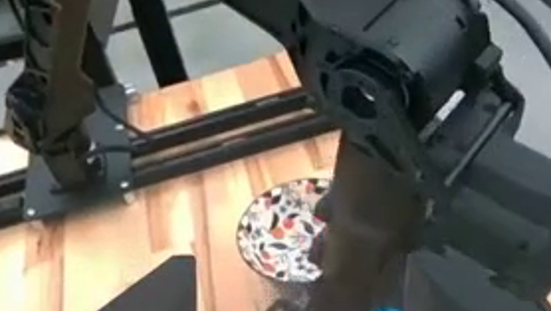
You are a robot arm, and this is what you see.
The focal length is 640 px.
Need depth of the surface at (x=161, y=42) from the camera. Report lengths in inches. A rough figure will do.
61

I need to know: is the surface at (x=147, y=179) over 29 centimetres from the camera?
Yes

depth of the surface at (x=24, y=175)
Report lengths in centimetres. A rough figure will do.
74

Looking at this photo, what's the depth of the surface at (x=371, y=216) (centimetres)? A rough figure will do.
35

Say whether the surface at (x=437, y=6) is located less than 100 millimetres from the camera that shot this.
No

